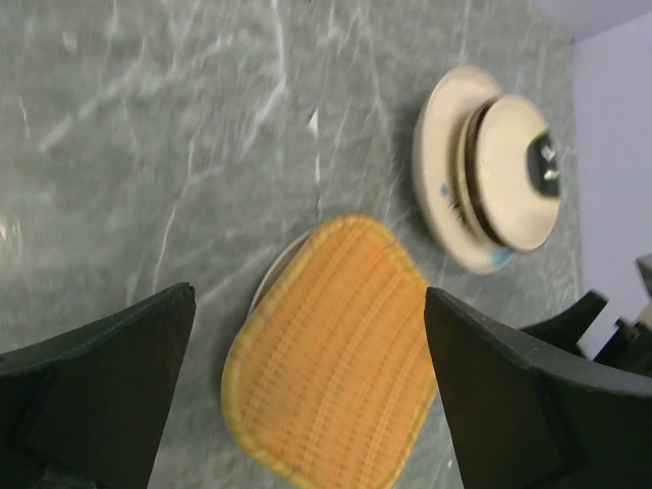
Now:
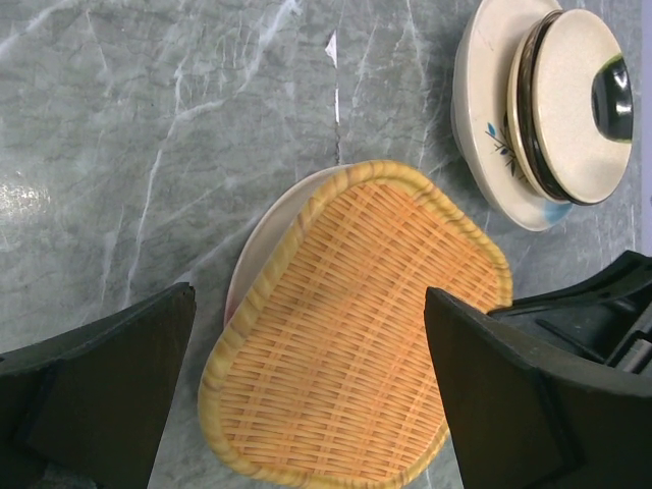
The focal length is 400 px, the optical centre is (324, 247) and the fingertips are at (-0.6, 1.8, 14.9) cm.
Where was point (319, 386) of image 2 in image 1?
[308, 389]
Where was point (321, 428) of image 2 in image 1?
[307, 429]
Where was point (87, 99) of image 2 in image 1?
[119, 168]
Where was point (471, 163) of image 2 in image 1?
[428, 216]
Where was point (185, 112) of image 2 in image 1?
[195, 177]
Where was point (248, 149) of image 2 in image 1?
[244, 206]
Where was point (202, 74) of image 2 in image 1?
[209, 146]
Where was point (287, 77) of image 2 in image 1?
[277, 147]
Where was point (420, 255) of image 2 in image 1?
[384, 293]
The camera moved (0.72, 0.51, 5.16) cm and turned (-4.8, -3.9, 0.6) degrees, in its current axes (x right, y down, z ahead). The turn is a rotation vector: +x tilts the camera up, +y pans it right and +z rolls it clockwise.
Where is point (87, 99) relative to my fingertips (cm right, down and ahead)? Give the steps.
In image 1: (119, 168)
Lens distortion: small
With the camera's turn undone = (119, 168) rotated by (4.8, 3.9, -0.6) degrees = (148, 138)
Parallax in x = 148 - 87 = 61 px
Pixels from centre = 148 - 324 = -176 px
Depth = (focal length · move right - pixels from centre · move ahead) / parallax = (400 · 0.72 - (-176) · 5.16) / 61 = (288 - (-908.16)) / 61 = 1196.16 / 61 = 19.6 cm
Right of the camera ≈ -11.8 cm
Down from the camera ≈ -7.4 cm
From the fingertips = (right, down, depth) - fingertips = (-11.8, -7.4, 19.6) - (-0.6, 1.8, 14.9) = (-11.2, -9.2, 4.7) cm
Between the fingers? no
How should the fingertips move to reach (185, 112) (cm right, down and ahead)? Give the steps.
In image 1: (195, 177)
Lens distortion: small
With the camera's turn undone = (195, 177) rotated by (4.8, 3.9, -0.6) degrees = (222, 145)
Parallax in x = 222 - 185 = 37 px
Pixels from centre = 222 - 324 = -102 px
Depth = (focal length · move right - pixels from centre · move ahead) / parallax = (400 · 0.72 - (-102) · 5.16) / 37 = (288 - (-526.32)) / 37 = 814.32 / 37 = 22.0 cm
Right of the camera = (x - centre x) · depth / focal length = (185 - 324) · 22.0 / 400 = -7.6 cm
Down from the camera = (y - centre y) · depth / focal length = (112 - 247) · 22.0 / 400 = -7.4 cm
From the fingertips = (right, down, depth) - fingertips = (-7.6, -7.4, 22.0) - (-0.6, 1.8, 14.9) = (-7.0, -9.2, 7.1) cm
Between the fingers? no
